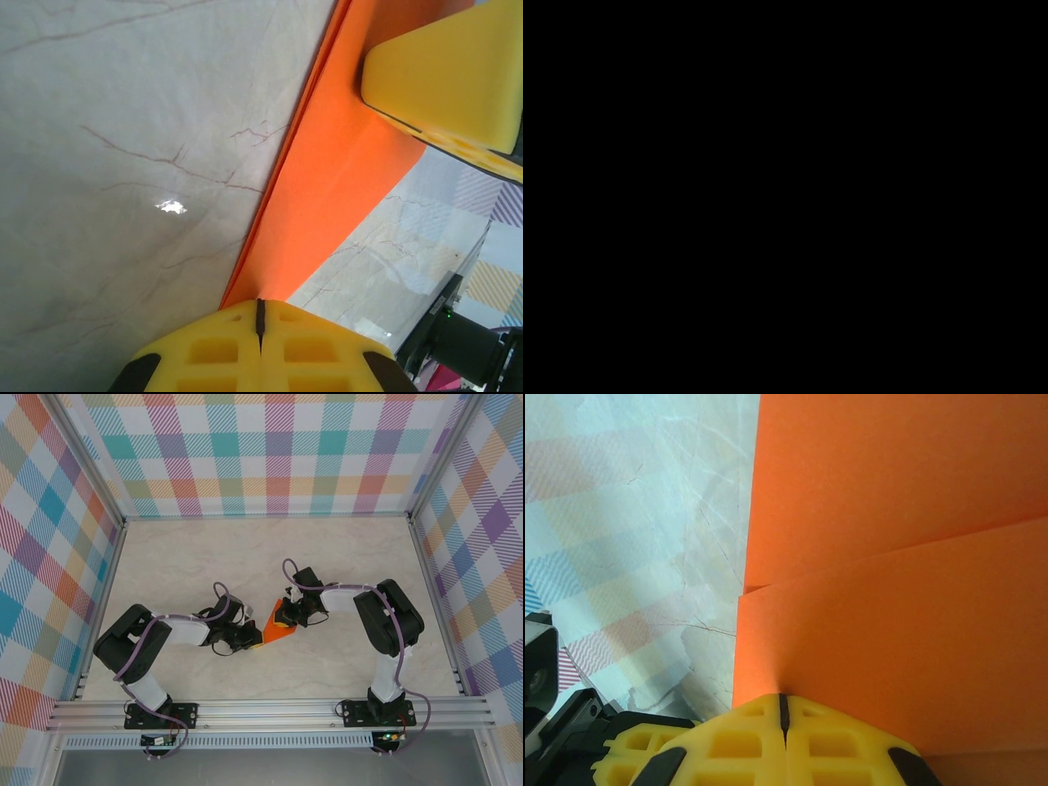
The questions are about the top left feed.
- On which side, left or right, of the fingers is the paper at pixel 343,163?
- right
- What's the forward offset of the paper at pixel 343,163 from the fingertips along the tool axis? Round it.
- 3 cm
